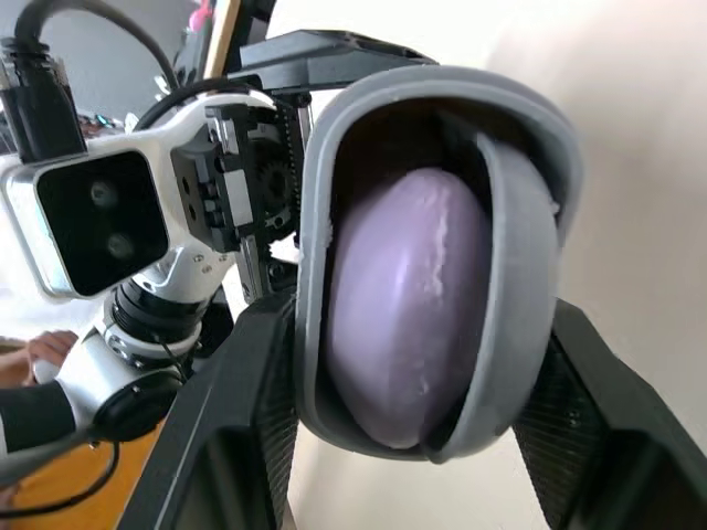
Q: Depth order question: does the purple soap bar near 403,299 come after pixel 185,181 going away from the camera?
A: nope
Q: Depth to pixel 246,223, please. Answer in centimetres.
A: 14 cm
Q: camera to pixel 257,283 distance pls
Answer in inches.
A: 6 in
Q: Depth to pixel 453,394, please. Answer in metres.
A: 0.06 m
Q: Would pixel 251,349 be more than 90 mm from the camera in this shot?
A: nope
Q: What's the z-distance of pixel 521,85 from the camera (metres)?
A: 0.06 m
